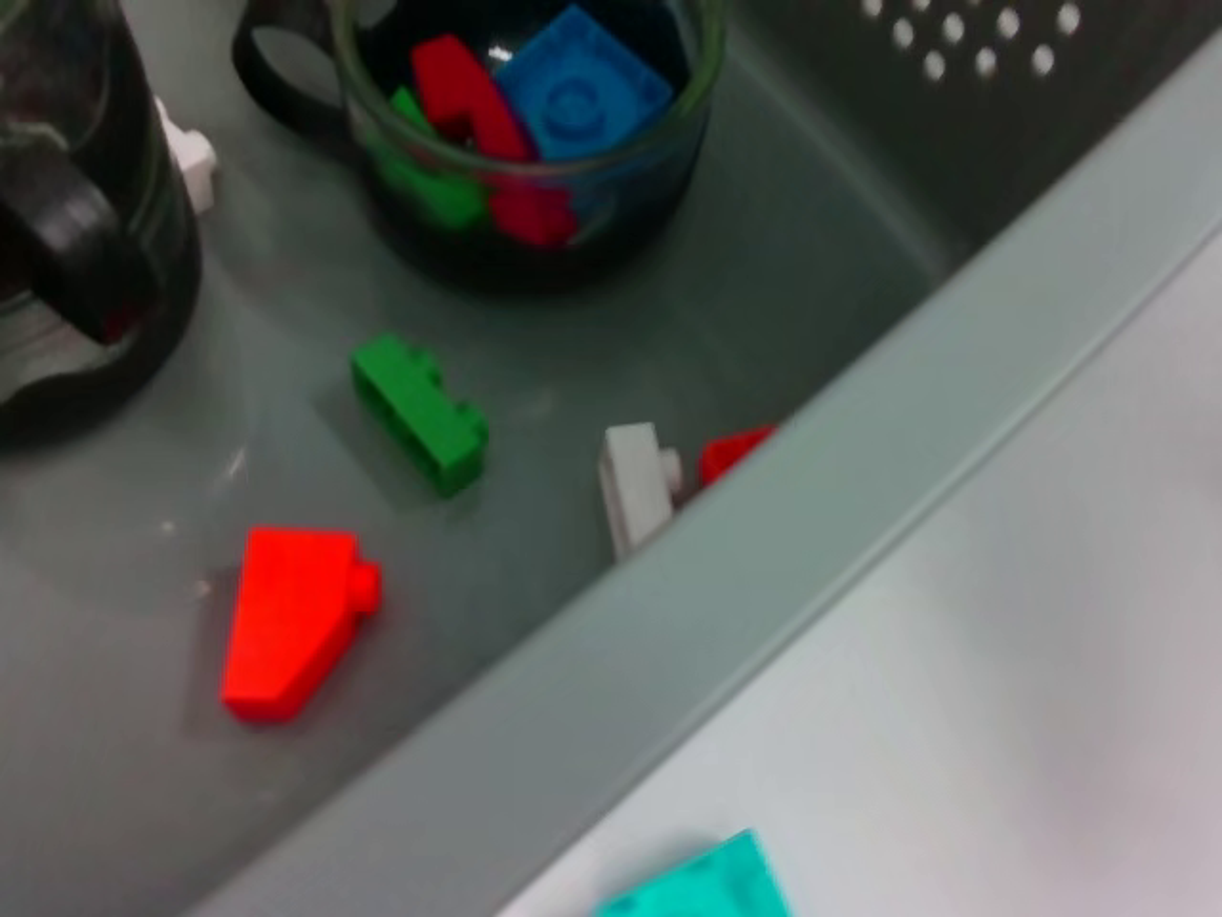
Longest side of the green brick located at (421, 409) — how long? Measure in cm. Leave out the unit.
3.2
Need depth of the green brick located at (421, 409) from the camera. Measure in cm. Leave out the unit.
21.3
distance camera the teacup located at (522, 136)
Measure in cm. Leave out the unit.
22.5
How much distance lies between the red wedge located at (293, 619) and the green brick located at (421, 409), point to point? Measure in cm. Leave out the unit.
4.4
